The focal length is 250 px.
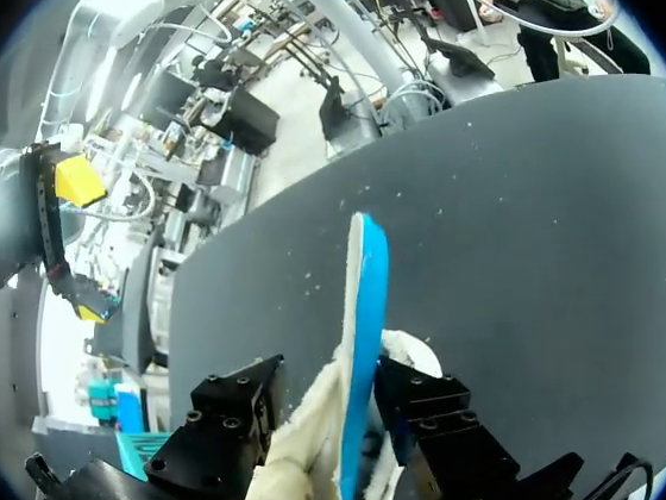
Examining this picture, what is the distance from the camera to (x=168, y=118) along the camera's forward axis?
5.253ft

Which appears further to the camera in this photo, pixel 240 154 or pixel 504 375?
pixel 240 154

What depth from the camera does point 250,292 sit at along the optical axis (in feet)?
1.041

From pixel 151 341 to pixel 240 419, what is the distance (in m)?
1.194

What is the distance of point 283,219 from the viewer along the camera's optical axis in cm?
32.0

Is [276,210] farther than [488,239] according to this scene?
Yes

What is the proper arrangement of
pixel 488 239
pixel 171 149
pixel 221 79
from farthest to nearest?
pixel 221 79, pixel 171 149, pixel 488 239

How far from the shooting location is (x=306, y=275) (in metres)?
0.264

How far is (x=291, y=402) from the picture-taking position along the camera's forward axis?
0.222m

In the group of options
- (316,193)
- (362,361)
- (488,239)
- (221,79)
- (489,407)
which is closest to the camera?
(362,361)

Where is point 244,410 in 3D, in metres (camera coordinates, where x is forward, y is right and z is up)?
(0.064, -0.028, -0.050)

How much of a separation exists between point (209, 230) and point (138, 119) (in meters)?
1.298

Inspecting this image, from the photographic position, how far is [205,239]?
2.137 meters

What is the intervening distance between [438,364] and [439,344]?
0.015m

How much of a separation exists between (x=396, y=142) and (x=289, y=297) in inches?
7.99

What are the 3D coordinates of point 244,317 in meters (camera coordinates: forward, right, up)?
(0.311, -0.118, -0.088)

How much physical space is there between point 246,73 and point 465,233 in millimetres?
4544

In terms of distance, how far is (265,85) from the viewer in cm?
293.0

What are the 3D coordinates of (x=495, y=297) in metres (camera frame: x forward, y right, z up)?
(0.148, 0.114, -0.031)

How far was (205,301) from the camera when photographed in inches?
15.75

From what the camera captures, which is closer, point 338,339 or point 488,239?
point 488,239

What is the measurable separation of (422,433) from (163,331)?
2989 mm

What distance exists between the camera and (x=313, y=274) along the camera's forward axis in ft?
0.845
